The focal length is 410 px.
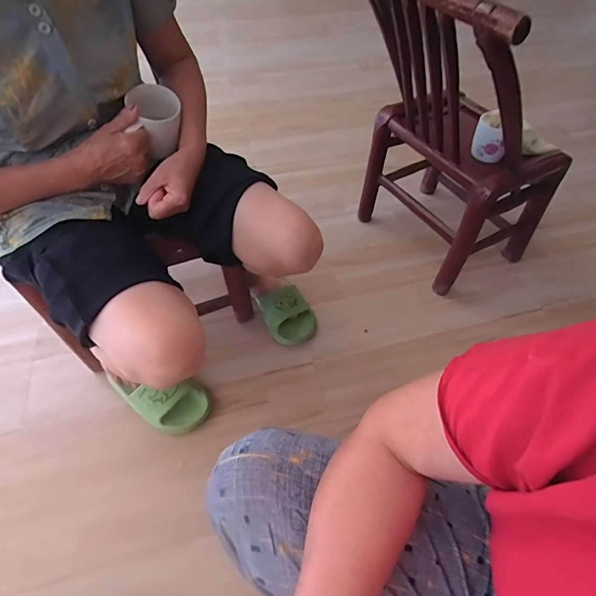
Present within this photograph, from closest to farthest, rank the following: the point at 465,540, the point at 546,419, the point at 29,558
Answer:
the point at 546,419
the point at 465,540
the point at 29,558

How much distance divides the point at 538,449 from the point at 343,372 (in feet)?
2.203

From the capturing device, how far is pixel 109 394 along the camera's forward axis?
2.847 ft

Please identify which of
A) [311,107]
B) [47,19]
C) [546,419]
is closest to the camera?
[546,419]

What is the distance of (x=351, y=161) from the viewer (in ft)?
4.307

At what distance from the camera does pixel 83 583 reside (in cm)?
68.9

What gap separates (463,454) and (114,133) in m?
0.590

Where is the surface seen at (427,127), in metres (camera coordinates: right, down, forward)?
(0.283, -0.372, 0.866)

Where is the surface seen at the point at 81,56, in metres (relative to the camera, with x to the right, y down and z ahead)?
(-0.279, -0.314, 0.532)

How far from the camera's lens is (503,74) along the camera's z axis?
585mm

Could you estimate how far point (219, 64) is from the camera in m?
1.882

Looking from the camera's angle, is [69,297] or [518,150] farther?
[518,150]

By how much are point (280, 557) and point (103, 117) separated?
605 millimetres

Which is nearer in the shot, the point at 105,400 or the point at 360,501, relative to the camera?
the point at 360,501

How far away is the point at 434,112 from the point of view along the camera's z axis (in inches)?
32.03

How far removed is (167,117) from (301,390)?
57.8 cm

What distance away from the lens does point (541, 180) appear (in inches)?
33.75

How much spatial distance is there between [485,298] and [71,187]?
91.7 centimetres

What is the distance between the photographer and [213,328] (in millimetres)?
964

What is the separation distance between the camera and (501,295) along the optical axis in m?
1.010

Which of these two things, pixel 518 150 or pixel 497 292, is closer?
pixel 518 150

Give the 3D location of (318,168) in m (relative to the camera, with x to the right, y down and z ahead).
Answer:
(0.070, -0.423, 1.312)

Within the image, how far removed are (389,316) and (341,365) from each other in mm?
183
